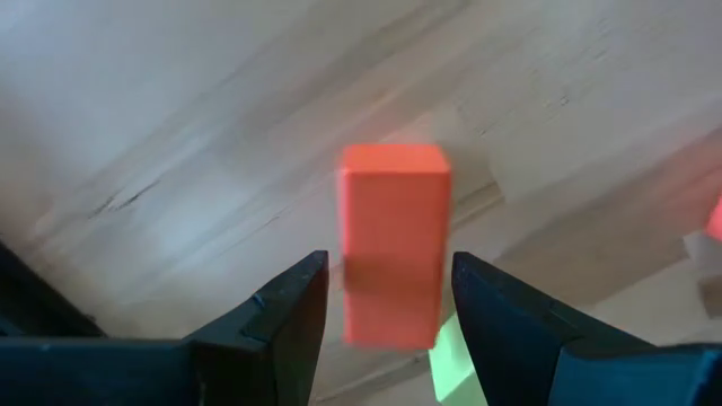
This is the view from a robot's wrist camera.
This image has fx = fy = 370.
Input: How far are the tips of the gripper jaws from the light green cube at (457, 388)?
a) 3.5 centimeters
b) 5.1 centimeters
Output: b
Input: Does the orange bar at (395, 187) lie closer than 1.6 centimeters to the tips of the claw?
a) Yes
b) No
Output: b
